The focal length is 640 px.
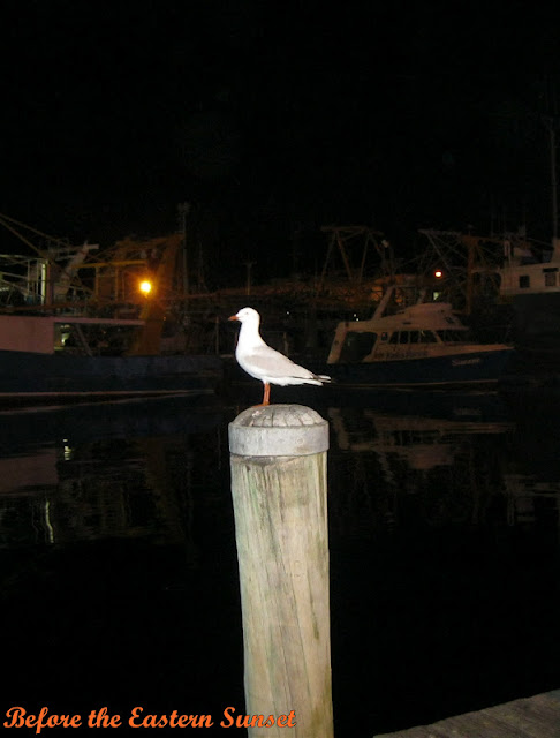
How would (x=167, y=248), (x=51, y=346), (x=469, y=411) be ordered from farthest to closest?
(x=167, y=248)
(x=51, y=346)
(x=469, y=411)

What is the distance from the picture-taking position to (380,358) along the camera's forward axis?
35.7 metres

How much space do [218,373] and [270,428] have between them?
31.4 meters

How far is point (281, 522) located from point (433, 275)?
56.2 metres

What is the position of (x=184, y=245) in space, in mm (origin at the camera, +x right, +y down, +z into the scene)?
(-7380, -9616, 49562)

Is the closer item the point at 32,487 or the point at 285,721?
the point at 285,721

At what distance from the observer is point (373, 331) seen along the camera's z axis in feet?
122

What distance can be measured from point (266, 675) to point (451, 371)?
29.5 m

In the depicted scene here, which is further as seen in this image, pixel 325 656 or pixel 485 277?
pixel 485 277

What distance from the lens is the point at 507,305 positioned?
1590 inches

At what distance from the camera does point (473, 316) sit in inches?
1624

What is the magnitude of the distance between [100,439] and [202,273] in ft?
159

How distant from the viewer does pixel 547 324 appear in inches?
1358

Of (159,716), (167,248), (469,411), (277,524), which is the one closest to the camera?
(277,524)

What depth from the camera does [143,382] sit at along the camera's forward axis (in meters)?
30.8

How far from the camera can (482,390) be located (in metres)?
31.4

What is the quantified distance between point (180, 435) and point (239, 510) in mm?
14993

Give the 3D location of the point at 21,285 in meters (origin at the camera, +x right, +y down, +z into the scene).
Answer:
(-15.75, -5.09, 38.88)

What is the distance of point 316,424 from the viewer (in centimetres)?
272

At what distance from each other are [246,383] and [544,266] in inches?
832

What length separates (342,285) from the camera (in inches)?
2034

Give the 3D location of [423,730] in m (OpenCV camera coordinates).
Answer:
(0.64, 1.61, 2.84)

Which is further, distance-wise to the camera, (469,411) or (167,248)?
(167,248)
